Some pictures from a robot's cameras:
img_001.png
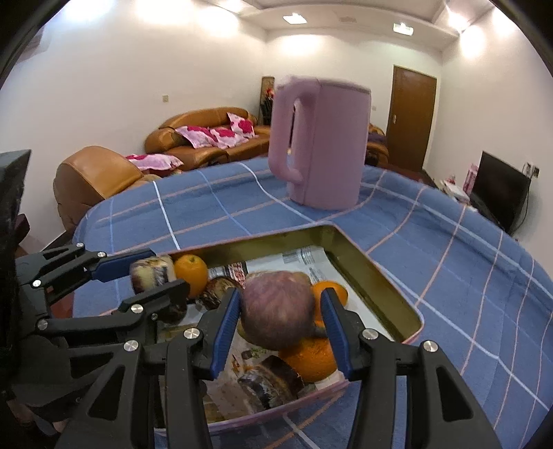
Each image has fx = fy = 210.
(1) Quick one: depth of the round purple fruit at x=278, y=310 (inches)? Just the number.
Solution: 3.9
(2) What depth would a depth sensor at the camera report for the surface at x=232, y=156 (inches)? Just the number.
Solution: 83.1
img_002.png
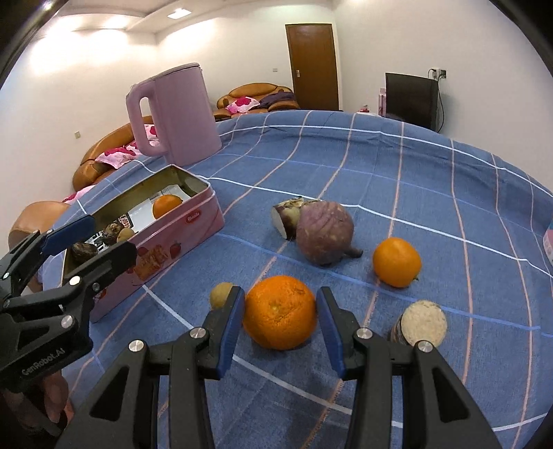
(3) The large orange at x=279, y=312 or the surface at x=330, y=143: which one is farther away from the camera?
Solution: surface at x=330, y=143
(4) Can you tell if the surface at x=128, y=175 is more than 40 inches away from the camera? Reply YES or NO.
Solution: NO
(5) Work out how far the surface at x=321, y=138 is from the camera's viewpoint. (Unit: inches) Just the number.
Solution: 13.1
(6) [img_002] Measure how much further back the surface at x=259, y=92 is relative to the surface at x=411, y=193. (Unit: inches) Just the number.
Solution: 113.4
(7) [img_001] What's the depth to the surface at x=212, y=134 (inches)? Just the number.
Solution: 85.6
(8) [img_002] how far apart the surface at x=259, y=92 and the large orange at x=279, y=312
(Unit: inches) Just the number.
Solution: 156.7
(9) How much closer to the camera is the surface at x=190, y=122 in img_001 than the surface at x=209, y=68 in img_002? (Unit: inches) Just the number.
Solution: 31.6
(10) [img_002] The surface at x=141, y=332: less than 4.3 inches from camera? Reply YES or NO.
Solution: NO
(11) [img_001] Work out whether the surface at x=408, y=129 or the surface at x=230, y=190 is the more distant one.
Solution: surface at x=408, y=129
